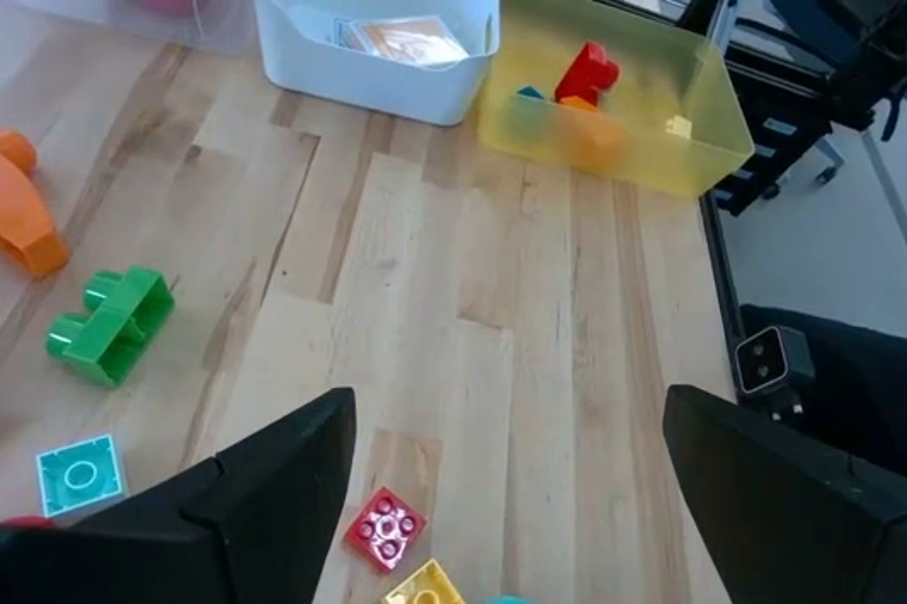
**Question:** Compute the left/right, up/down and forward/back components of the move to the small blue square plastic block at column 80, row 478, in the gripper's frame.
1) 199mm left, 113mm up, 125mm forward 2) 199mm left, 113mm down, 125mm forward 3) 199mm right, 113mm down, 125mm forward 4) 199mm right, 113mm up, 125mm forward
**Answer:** 2) 199mm left, 113mm down, 125mm forward

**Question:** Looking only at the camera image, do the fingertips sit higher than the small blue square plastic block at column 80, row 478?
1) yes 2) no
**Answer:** 1) yes

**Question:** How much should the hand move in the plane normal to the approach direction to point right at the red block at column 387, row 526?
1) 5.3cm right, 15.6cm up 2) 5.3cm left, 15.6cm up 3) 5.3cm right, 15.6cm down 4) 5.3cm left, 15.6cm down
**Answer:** 4) 5.3cm left, 15.6cm down

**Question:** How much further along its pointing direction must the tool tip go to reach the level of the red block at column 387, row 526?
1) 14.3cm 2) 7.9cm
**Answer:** 1) 14.3cm

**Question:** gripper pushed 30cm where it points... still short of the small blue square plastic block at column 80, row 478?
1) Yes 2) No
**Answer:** 2) No

